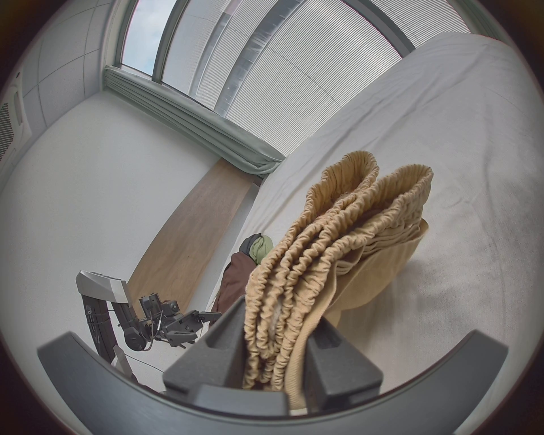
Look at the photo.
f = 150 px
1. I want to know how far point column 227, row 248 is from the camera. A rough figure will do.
Approx. 1.02 m.
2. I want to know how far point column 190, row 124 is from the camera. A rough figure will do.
Approx. 1.08 m.
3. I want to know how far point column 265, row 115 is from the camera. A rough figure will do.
Approx. 1.06 m.
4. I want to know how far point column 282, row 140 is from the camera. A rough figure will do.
Approx. 1.20 m.
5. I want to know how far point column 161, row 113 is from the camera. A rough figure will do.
Approx. 1.02 m.
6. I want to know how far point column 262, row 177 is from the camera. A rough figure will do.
Approx. 1.43 m.
